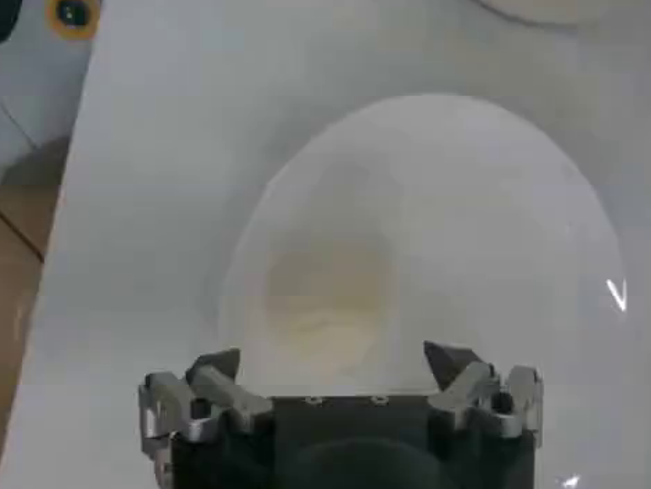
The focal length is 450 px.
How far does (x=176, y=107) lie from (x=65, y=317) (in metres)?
0.14

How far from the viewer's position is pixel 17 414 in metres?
0.24

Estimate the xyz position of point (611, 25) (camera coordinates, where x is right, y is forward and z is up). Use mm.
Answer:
(249, 397, 190)

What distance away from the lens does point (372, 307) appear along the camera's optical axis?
310 mm

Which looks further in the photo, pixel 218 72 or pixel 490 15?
pixel 490 15

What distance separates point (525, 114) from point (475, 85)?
0.05 metres

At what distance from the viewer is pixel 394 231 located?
317 mm

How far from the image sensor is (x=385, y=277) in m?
0.31

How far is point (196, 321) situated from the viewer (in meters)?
0.28

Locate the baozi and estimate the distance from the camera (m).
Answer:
(332,297), 0.299 m

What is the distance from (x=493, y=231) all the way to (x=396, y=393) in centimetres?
13.9

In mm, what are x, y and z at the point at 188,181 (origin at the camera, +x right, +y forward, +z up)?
(-86, 280, 39)

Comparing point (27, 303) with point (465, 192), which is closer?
point (465, 192)

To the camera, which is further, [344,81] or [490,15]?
[490,15]

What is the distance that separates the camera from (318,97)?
1.014 feet

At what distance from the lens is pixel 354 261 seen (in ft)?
1.00

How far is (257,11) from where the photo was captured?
29.9cm

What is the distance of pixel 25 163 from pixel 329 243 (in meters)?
0.68
